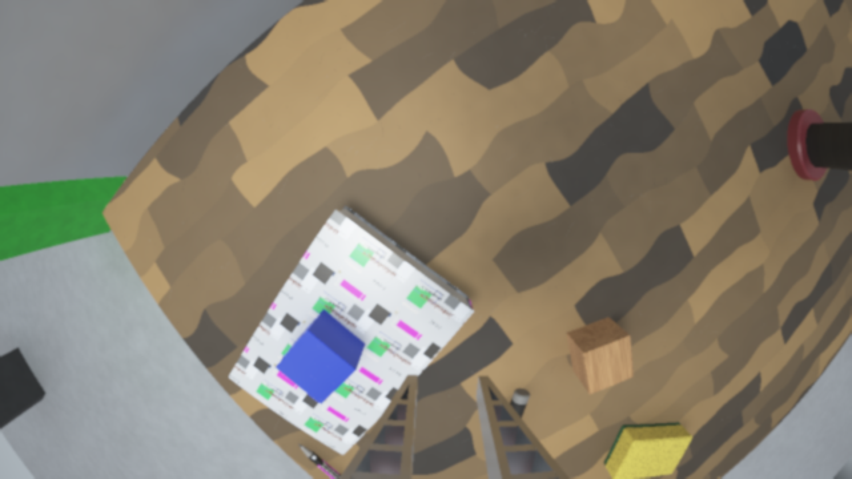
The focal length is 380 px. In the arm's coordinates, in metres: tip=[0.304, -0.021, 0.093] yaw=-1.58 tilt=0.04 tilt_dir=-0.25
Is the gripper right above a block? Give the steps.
Block: at (322, 357)
Where the gripper would land: (439, 295)
Gap right in the image: about -0.082 m
Gap up in the image: about -0.036 m
Image right, in the arm's axes = (cos(yaw), sin(yaw)) = (cos(-1.58), sin(-1.58)) = (-0.009, -1.000)
Image up, in the arm's axes = (-sin(yaw), cos(yaw)) = (1.000, -0.009)
Move = gap right * image right + gap up * image up = -0.082 * (-0.009, -1.000) + (-0.036) * (1.000, -0.009) = (-0.035, 0.082) m
New position = tip + move = (0.304, -0.021) + (-0.035, 0.082) = (0.269, 0.061) m
Length of the move = sqrt((-0.035)^2 + 0.082^2) = 0.089 m
Lined up (within 0.02 m)? 0.089 >= 0.02, so no
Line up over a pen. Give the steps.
Pen: at (321, 463)
Where the gripper would land: (439, 295)
Gap right in the image: about -0.119 m
Gap up in the image: about -0.214 m
Image right, in the arm's axes = (cos(yaw), sin(yaw)) = (cos(-1.58), sin(-1.58)) = (-0.009, -1.000)
Image up, in the arm's axes = (-sin(yaw), cos(yaw)) = (1.000, -0.009)
Move = gap right * image right + gap up * image up = -0.119 * (-0.009, -1.000) + (-0.214) * (1.000, -0.009) = (-0.213, 0.121) m
New position = tip + move = (0.304, -0.021) + (-0.213, 0.121) = (0.091, 0.100) m
Length of the move = sqrt((-0.213)^2 + 0.121^2) = 0.245 m
Lined up already (within 0.02 m)? 0.245 >= 0.02, so no
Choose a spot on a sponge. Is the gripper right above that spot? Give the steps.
Sponge: at (647, 450)
Where the gripper would land: (439, 295)
Gap right in the image: about 0.241 m
Gap up in the image: about -0.187 m
Image right, in the arm's axes = (cos(yaw), sin(yaw)) = (cos(-1.58), sin(-1.58)) = (-0.009, -1.000)
Image up, in the arm's axes = (-sin(yaw), cos(yaw)) = (1.000, -0.009)
Move = gap right * image right + gap up * image up = 0.241 * (-0.009, -1.000) + (-0.187) * (1.000, -0.009) = (-0.189, -0.239) m
New position = tip + move = (0.304, -0.021) + (-0.189, -0.239) = (0.115, -0.260) m
Length of the move = sqrt((-0.189)^2 + (-0.239)^2) = 0.305 m
Lined up (within 0.02 m)? 0.305 >= 0.02, so no
